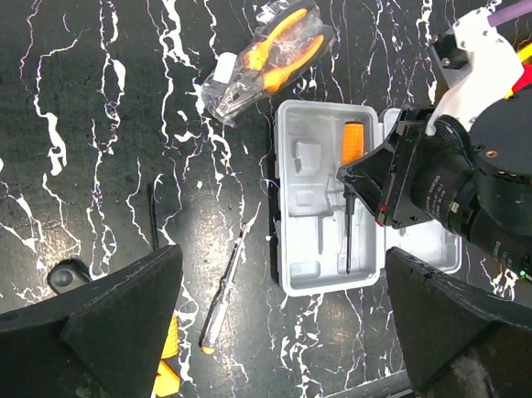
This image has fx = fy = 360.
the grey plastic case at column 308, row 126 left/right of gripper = right
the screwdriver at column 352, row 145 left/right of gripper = right
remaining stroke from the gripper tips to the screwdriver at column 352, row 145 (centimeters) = 22
